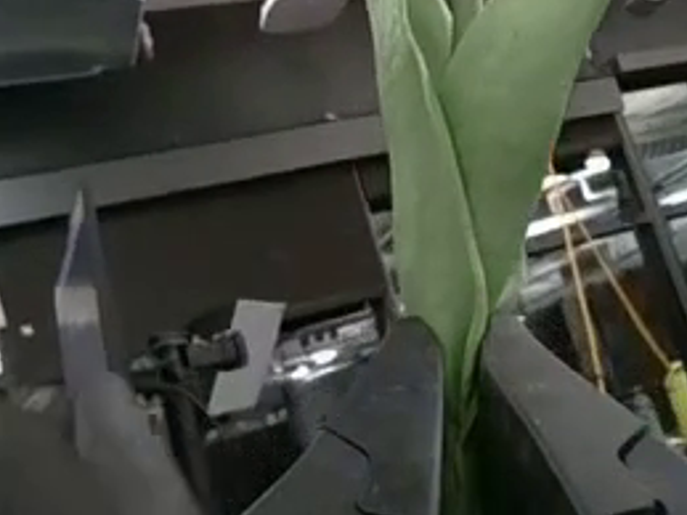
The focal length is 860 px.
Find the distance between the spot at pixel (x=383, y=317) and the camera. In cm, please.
377.7 centimeters.
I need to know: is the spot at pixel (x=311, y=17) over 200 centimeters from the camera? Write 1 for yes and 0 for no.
1
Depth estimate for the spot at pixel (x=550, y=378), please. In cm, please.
8.7 centimeters.
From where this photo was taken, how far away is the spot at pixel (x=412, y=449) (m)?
0.072 meters.
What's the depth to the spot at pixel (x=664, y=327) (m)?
4.263 meters.
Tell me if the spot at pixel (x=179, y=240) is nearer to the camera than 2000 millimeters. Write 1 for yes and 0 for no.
0
